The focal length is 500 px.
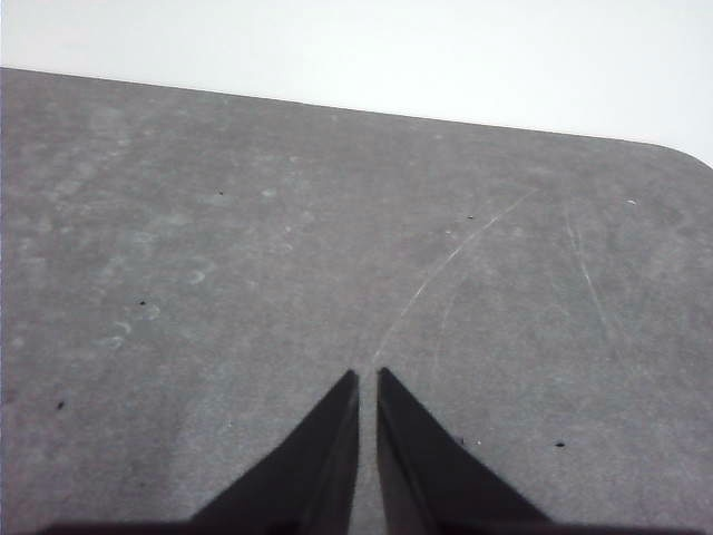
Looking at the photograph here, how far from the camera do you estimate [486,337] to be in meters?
0.33

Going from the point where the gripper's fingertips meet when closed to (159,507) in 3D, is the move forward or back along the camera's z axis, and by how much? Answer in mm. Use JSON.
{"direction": "forward", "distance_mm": 85}

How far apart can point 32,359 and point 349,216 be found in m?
0.26

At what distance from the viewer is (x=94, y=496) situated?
0.21 meters

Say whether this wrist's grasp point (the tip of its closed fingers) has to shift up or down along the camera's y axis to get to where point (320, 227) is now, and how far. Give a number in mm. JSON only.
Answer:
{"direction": "up", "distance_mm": 61}

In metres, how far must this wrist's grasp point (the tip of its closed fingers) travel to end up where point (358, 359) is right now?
0.17

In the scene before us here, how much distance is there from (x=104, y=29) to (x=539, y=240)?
0.58m

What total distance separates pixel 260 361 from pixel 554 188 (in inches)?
15.95

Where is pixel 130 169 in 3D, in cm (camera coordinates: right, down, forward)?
(-21.2, -8.7, 45.6)

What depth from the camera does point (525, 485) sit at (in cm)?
24.0

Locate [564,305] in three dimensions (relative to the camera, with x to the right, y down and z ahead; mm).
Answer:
(146, 29, 369)

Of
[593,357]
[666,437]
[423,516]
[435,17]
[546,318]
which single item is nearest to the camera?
[423,516]

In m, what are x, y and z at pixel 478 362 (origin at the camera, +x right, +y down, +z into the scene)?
(0.069, 0.059, 0.306)

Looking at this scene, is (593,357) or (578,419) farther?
(593,357)

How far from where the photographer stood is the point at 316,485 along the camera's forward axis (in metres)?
0.07

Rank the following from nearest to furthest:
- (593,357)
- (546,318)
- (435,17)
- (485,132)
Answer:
(593,357)
(546,318)
(435,17)
(485,132)

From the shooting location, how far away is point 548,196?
534 millimetres

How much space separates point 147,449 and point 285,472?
183 millimetres

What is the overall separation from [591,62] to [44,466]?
708mm

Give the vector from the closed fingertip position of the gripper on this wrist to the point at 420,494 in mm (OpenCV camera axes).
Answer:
(7, 3, -51)

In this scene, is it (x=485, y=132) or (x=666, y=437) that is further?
(x=485, y=132)

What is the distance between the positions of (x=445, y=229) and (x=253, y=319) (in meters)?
0.20

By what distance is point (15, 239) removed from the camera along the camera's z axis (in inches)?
13.66

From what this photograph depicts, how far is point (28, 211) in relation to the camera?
37.9 centimetres

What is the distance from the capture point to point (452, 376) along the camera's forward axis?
0.29 m

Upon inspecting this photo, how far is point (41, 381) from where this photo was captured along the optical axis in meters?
0.25

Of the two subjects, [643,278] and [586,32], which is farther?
[586,32]
